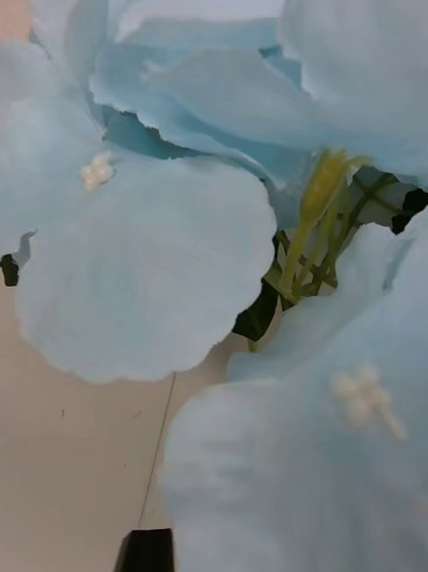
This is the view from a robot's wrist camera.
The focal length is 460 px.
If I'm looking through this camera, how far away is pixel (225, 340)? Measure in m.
0.151 m

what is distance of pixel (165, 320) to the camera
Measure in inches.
2.2 in

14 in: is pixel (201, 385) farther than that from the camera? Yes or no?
no

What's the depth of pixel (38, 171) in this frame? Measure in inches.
3.0 in

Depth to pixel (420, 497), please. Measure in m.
0.049 m

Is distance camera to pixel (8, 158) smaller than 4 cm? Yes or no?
no

